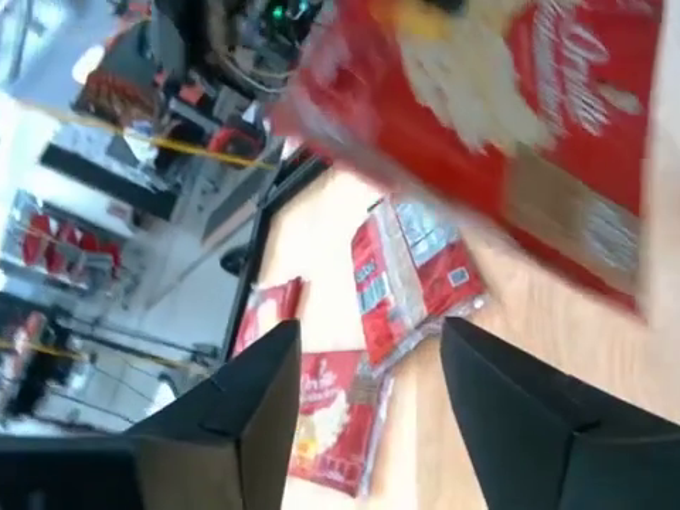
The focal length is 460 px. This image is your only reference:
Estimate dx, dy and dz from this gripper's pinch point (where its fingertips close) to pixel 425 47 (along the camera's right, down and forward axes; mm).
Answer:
(15, -79, 22)

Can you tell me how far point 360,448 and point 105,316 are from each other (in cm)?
468.1

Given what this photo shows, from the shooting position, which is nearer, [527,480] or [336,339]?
[527,480]

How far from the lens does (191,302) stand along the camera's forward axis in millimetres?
3808

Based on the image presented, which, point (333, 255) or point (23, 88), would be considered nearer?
point (333, 255)

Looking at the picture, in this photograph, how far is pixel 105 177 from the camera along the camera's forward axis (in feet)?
14.48

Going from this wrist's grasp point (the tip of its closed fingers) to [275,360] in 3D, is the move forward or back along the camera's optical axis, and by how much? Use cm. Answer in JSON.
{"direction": "back", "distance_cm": 3.0}

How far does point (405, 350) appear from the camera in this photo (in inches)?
12.53

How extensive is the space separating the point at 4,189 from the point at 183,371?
2.60 meters

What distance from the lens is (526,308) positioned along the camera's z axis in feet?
0.89

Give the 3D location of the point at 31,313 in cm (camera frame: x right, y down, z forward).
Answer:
(-154.7, 29.6, 227.2)

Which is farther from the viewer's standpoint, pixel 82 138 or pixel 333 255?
pixel 82 138

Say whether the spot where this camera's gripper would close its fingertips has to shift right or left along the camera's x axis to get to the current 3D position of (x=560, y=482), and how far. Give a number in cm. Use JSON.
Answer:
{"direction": "right", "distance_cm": 2.1}

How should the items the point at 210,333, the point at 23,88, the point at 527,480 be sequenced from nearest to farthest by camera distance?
1. the point at 527,480
2. the point at 210,333
3. the point at 23,88

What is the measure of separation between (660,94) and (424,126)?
0.21m

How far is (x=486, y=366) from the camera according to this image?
0.08 m

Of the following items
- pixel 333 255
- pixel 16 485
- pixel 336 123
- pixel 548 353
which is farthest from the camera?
pixel 333 255

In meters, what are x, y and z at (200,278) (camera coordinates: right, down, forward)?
(-1.193, 0.202, 3.917)

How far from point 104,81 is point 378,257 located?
463.2 cm

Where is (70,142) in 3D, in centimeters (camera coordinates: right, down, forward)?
(-253.5, -105.6, 427.4)

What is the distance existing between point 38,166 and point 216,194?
5.237ft

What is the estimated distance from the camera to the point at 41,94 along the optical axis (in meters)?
4.22

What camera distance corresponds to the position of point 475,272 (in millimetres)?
301

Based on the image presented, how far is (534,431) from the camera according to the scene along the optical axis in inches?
2.65

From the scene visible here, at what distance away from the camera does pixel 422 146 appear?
13.0cm

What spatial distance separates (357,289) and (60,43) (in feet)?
17.02

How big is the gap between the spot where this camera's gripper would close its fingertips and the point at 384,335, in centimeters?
23.0
